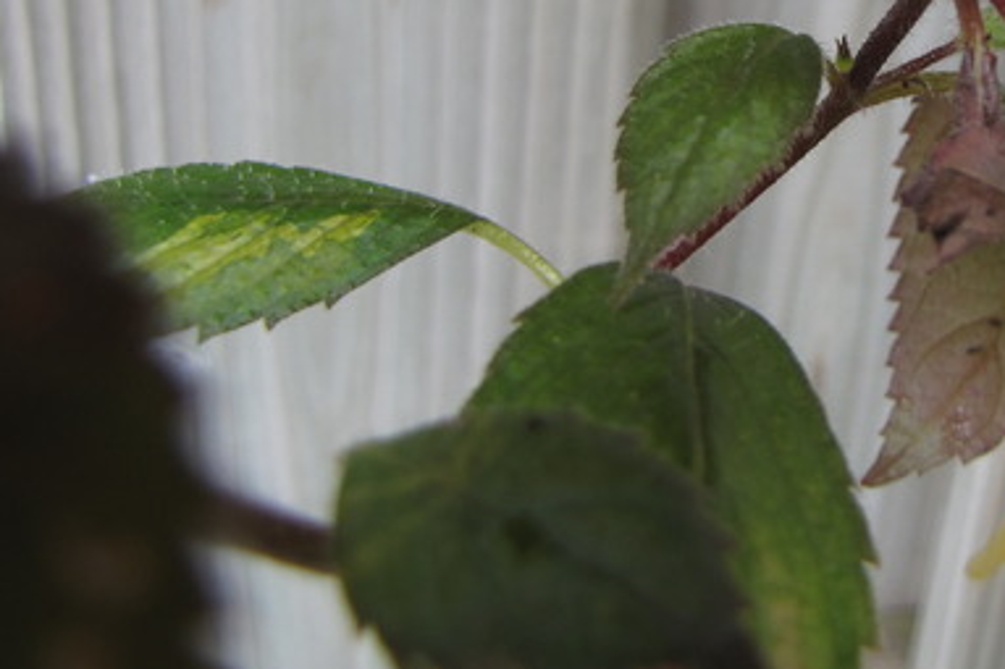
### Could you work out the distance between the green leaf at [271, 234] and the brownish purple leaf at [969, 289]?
The distance separating the green leaf at [271, 234] and the brownish purple leaf at [969, 289] is roughly 5.5 cm.

